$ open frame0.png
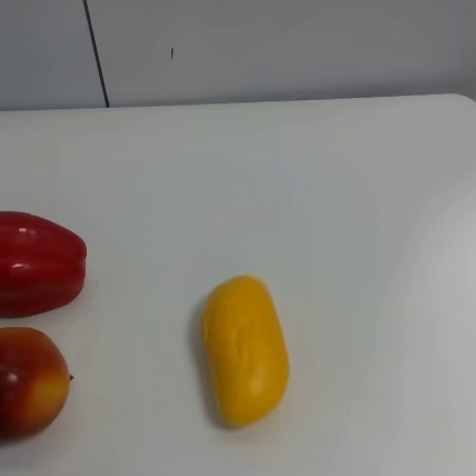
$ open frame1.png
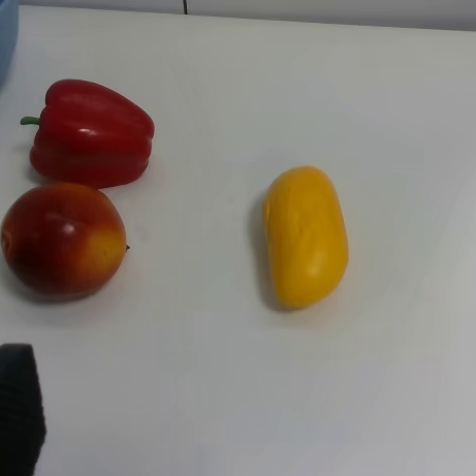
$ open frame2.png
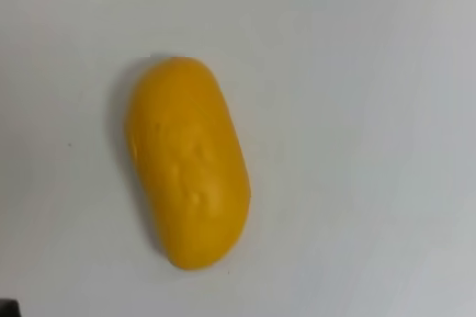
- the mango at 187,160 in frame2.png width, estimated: 5.8 centimeters
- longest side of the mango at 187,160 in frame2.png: 11.4 centimeters
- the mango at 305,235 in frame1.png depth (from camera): 43.0 centimeters
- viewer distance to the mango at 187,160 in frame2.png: 35.2 centimeters
